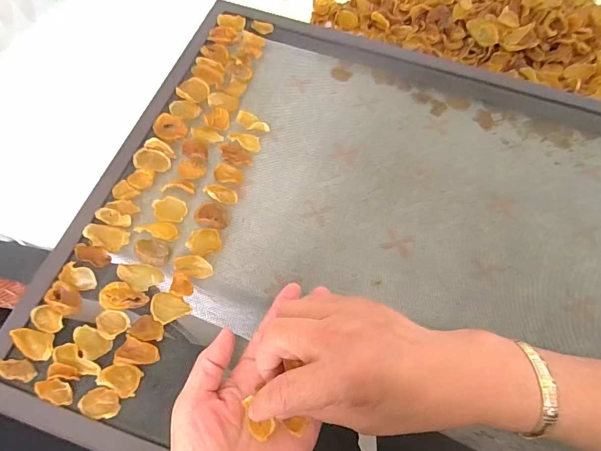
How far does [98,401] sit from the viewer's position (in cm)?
30.7

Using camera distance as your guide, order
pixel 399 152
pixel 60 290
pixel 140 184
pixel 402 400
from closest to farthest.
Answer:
pixel 402 400, pixel 60 290, pixel 140 184, pixel 399 152

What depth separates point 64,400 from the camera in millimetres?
304

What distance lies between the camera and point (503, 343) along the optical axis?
0.242 metres

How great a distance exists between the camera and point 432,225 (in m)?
0.401

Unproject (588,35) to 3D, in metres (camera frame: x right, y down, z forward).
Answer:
(0.352, -0.230, 0.493)

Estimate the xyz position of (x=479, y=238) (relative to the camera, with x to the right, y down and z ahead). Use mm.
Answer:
(179, 13, 393)

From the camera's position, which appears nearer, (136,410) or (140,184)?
(136,410)

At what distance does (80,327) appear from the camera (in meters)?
0.333

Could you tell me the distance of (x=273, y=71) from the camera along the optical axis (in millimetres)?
505

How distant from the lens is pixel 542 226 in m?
0.401

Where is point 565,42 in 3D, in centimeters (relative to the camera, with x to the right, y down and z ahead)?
(32.2, -22.1, 49.2)

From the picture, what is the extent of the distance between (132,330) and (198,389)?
4.28 inches

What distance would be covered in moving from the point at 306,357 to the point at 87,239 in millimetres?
250

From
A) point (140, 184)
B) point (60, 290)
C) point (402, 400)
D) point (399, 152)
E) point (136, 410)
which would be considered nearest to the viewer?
point (402, 400)

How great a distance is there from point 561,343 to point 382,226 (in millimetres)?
191

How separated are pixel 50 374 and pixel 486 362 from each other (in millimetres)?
324

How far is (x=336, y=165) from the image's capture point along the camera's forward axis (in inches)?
17.27

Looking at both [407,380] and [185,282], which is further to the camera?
[185,282]

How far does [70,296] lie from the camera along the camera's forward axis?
13.37 inches

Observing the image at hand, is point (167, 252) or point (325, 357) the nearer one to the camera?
point (325, 357)

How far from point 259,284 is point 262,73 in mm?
277

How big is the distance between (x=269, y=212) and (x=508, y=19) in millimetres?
377
